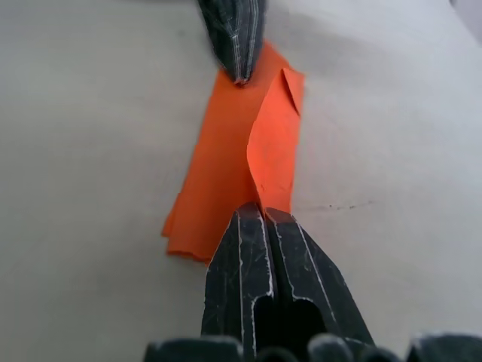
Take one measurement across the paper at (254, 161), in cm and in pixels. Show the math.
Real span ≈ 3.9 cm
Edge pixels: (198, 141), (293, 175)
Span in pixels = √((293 − 198)² + (175 − 141)²) = 101 px
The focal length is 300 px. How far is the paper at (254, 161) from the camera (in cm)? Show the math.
Distance = focal length × real span ÷ span in pixels = 300 × 3.9 ÷ 101 = 11.6 cm
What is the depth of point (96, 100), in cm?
10.4
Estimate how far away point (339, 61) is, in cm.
15.9
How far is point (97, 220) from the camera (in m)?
0.09
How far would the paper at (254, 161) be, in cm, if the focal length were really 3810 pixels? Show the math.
Distance = focal length × real span ÷ span in pixels = 3810 × 3.9 ÷ 101 = 147.1 cm
